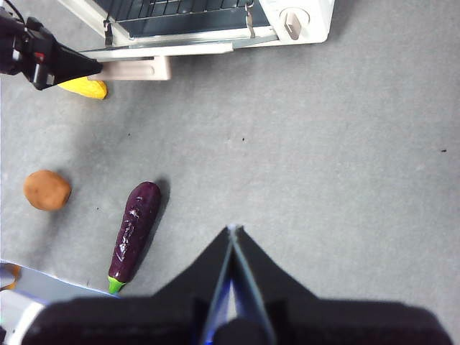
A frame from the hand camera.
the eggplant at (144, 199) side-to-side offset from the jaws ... left by 13.1cm
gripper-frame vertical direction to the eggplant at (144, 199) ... down
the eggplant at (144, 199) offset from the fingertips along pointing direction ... 30.9cm
